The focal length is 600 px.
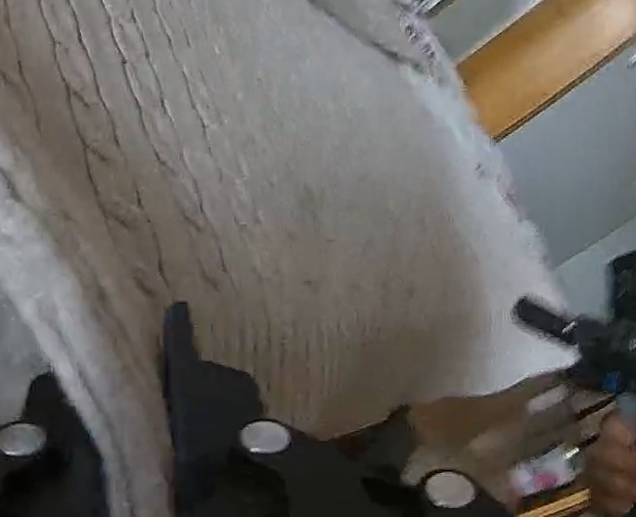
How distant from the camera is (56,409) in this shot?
0.088 metres

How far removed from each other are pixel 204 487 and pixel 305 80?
236 mm

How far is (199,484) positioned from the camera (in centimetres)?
7.9

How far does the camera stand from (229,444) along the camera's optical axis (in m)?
0.086

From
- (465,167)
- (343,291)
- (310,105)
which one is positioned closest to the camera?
(343,291)

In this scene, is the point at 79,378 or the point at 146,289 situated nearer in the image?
the point at 79,378

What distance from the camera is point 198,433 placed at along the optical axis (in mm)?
87

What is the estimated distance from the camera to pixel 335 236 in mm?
226

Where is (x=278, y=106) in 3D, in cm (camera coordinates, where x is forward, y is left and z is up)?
(24.0, 1.5, 6.2)

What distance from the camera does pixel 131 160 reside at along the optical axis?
0.486 ft

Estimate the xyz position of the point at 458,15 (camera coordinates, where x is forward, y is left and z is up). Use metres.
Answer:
(1.745, -0.475, 0.727)

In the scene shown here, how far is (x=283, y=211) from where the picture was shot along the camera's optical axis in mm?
202

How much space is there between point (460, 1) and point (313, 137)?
5.486 ft

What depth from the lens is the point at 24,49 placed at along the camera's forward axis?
13.3 cm

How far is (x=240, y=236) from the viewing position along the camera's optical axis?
0.173 m

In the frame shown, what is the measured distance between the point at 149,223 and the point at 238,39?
0.428 ft

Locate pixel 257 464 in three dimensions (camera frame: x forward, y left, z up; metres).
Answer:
(0.081, 0.007, -0.029)

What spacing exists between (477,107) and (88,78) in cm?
183.6

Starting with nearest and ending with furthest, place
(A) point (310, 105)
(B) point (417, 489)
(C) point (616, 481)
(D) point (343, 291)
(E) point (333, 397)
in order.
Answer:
(B) point (417, 489) < (E) point (333, 397) < (D) point (343, 291) < (A) point (310, 105) < (C) point (616, 481)

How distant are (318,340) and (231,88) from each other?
9.7 centimetres

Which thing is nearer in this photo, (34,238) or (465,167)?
(34,238)

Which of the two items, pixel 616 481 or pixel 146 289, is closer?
pixel 146 289

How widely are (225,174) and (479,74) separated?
182.8 cm
